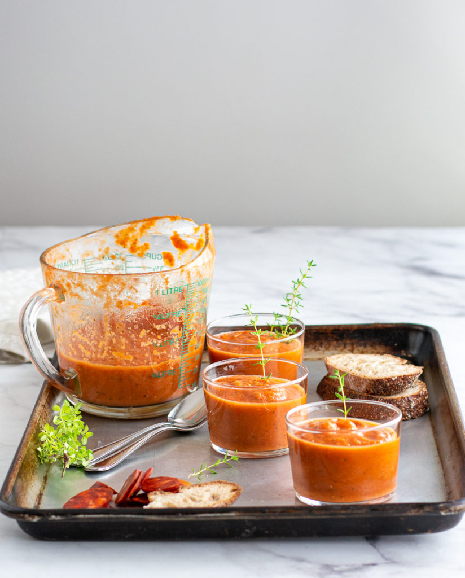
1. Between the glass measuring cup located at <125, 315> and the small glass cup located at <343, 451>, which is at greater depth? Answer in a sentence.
Between the glass measuring cup located at <125, 315> and the small glass cup located at <343, 451>, the object deeper in the scene is the glass measuring cup.
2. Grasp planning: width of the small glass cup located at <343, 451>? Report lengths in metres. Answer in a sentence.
For the small glass cup located at <343, 451>, the width is 0.075 m.
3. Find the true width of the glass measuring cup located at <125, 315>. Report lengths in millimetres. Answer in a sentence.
For the glass measuring cup located at <125, 315>, the width is 146 mm.
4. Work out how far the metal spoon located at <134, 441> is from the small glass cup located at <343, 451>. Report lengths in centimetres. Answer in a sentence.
As the crow flies, the metal spoon located at <134, 441> to the small glass cup located at <343, 451> is 18.6 cm.
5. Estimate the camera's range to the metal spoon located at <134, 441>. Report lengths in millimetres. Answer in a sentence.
The z-distance from the camera to the metal spoon located at <134, 441> is 811 mm.
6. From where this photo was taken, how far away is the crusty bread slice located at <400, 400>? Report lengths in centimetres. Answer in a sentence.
The depth of the crusty bread slice located at <400, 400> is 85.1 cm.
